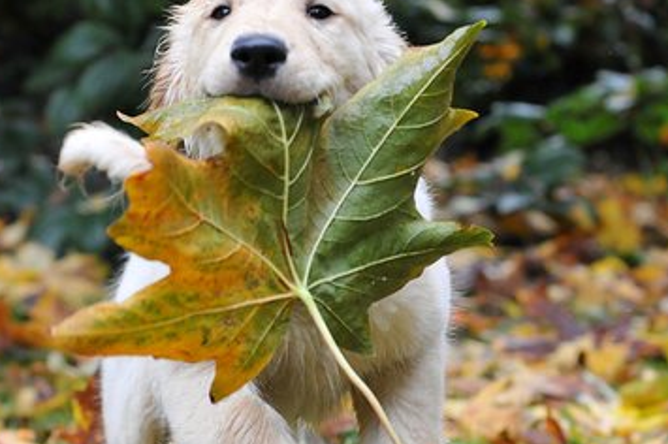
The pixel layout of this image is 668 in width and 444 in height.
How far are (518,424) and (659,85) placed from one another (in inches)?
148

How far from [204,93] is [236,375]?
62 cm

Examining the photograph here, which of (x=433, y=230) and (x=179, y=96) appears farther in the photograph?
(x=179, y=96)

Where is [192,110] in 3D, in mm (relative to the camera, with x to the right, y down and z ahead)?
(-223, -176, 2166)

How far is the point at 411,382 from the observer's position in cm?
262

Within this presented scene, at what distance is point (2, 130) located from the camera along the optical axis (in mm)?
7532

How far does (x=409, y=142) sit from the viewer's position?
211cm

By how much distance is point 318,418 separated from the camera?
9.09 feet

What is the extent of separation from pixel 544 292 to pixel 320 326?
4670mm

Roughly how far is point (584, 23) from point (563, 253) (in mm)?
1740

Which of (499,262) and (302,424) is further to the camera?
(499,262)

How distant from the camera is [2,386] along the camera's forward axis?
5222 mm

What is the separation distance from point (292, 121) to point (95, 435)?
2.16 m

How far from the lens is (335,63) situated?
8.40ft

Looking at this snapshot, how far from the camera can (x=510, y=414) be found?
414cm

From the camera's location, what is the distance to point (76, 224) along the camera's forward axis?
6812 mm

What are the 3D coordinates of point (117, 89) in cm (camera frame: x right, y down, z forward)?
(-106, -65, 673)

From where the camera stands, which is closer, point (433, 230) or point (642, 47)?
point (433, 230)

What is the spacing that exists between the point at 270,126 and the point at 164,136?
0.53ft

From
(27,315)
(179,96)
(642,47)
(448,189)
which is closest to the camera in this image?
(179,96)

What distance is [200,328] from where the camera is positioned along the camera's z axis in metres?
1.98

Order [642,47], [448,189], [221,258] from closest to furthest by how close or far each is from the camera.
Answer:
1. [221,258]
2. [448,189]
3. [642,47]

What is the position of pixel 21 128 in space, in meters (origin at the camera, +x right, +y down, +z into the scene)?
(-1.70, -0.51, 7.50)
